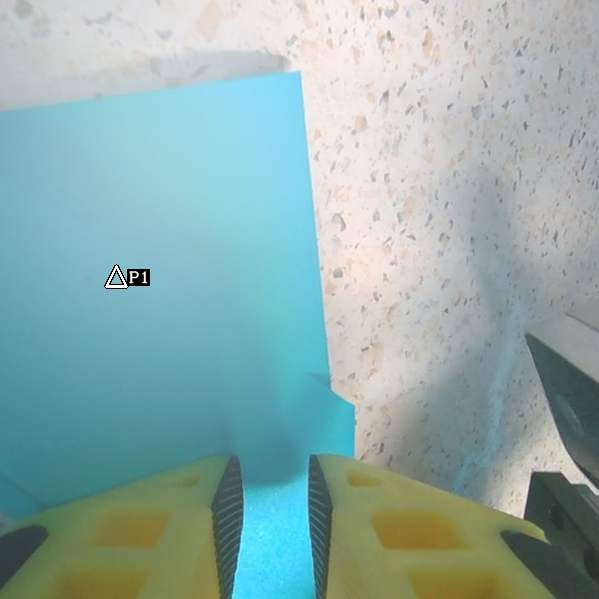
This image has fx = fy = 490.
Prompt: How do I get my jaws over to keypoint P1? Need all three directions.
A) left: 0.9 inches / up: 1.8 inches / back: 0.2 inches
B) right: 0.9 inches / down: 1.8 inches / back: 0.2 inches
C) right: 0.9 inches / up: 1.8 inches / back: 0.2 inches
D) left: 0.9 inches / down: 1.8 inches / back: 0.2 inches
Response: A

